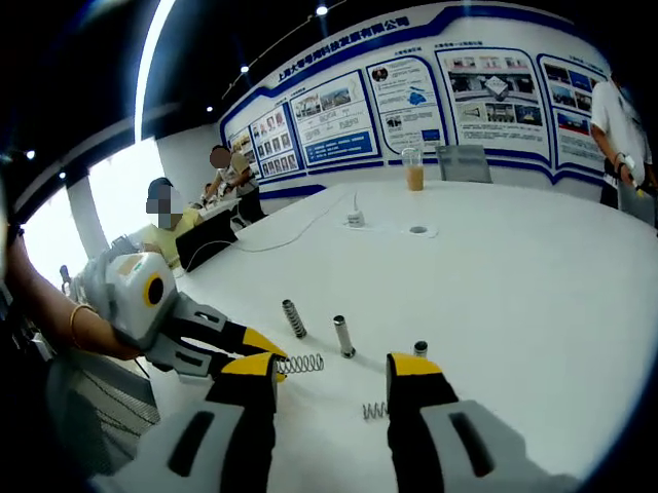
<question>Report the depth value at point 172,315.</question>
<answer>16.0 centimeters, roughly.</answer>
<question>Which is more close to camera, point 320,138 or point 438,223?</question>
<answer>Point 438,223 is closest.</answer>
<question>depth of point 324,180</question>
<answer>282.9 centimeters from the camera.</answer>
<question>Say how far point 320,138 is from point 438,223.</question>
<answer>My estimate is 246.7 centimeters.</answer>
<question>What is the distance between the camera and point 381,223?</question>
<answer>Roughly 55.6 centimeters.</answer>
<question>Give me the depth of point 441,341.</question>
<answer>It's roughly 20.9 centimeters from the lens.</answer>
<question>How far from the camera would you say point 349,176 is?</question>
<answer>255.7 centimeters, roughly.</answer>
